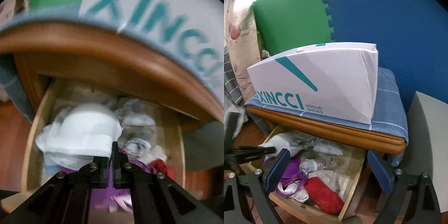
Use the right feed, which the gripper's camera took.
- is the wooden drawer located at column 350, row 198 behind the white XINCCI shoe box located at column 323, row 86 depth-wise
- Yes.
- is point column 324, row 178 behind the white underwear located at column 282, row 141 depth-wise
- No.
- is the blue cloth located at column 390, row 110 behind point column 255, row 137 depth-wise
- No.
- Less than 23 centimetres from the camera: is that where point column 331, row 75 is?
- Yes.
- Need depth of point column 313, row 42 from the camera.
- 51.2 centimetres.
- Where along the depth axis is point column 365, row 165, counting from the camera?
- 28.3 centimetres.
